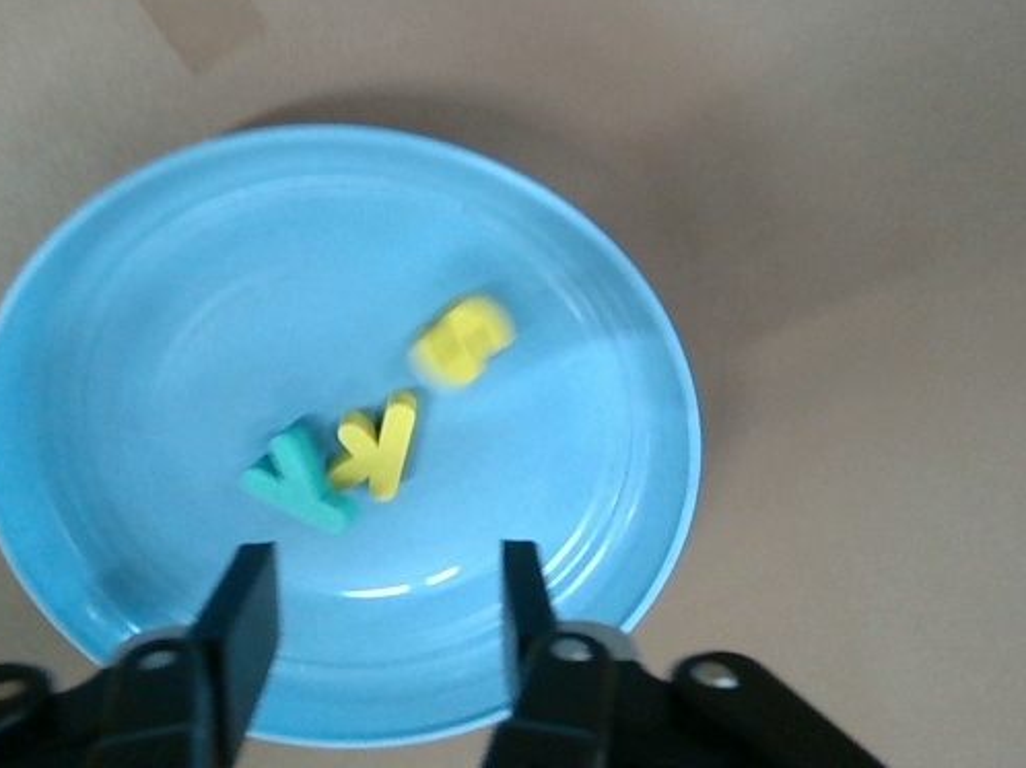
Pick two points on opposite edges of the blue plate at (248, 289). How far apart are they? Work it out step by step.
Real size ≈ 19.3 cm
Edge pixels: (17, 281), (662, 583)
Size in the image = sqrt((662 - 17)^2 + (583 - 281)^2) = 712 px
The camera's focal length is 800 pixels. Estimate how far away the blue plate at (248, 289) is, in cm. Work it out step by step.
Depth = focal length * real size / size in the image = 800 * 19.3 / 712 = 21.7 cm
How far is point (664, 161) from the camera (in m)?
0.212
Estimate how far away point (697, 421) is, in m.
0.209
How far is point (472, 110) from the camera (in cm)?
20.6
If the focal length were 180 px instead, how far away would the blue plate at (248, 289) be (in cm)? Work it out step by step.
Depth = focal length * real size / size in the image = 180 * 19.3 / 712 = 4.9 cm
